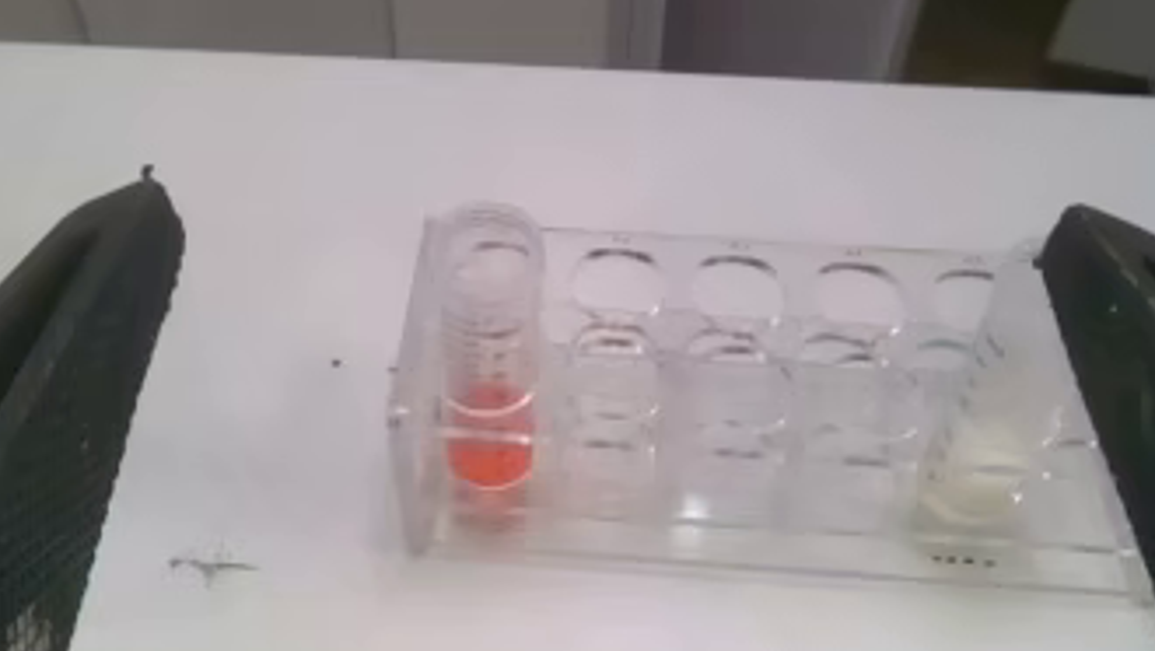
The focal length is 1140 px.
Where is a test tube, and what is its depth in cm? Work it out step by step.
Location: (491, 267)
Edge pixels: (442, 362), (537, 362)
Apparent size = 537 − 442 = 95 px
Physical size ≈ 2.8 cm
Depth = focal length × physical size / apparent size = 1140 × 2.8 / 95 = 33.6 cm
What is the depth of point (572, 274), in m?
0.36
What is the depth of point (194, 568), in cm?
35.6
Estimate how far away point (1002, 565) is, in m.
0.36
